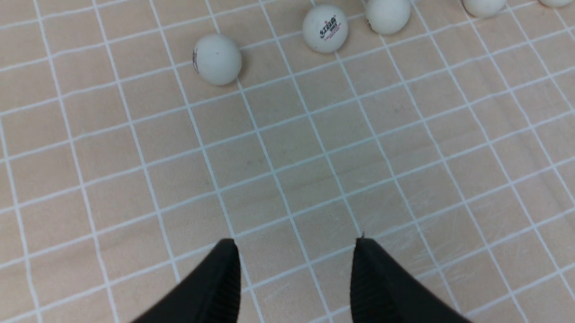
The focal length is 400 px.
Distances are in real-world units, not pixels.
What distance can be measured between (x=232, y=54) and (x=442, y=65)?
19.9 cm

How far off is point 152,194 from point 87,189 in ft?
0.16

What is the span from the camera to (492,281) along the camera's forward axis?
1.071 feet

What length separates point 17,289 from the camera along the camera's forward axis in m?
0.29

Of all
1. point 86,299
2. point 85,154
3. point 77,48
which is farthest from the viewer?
point 77,48

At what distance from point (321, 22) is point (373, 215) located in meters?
0.17

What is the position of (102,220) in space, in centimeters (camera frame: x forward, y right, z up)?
(31.1, -14.3, -4.1)

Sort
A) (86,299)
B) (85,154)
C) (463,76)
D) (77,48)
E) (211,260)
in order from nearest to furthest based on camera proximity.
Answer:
(211,260)
(86,299)
(85,154)
(77,48)
(463,76)

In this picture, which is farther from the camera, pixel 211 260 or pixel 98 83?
pixel 98 83

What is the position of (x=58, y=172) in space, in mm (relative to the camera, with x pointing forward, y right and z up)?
(319, -181, -5)

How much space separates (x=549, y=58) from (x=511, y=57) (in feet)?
0.13

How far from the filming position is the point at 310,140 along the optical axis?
1.141 ft

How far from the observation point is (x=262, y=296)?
0.30 metres

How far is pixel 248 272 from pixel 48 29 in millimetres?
272

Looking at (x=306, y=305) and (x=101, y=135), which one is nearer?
(x=306, y=305)

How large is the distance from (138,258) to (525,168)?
33.4cm

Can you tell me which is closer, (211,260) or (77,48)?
(211,260)

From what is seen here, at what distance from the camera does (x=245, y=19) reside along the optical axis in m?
0.38

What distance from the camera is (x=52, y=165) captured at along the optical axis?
0.32 meters

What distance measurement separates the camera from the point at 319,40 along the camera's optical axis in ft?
1.14

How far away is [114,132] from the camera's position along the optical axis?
13.11 inches

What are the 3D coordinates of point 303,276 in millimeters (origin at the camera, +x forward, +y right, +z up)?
(313, 11, -84)

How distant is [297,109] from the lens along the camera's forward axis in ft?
1.17
